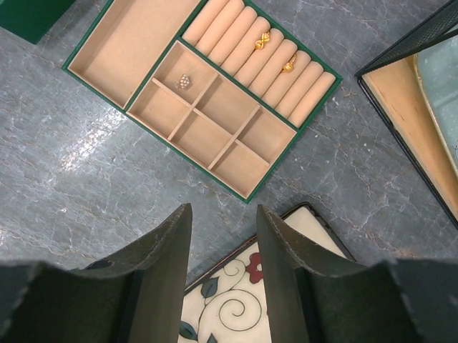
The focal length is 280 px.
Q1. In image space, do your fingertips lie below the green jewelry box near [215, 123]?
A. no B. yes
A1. B

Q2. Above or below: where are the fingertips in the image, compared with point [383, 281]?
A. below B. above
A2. B

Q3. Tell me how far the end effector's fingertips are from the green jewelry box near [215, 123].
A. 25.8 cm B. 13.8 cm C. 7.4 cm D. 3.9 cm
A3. B

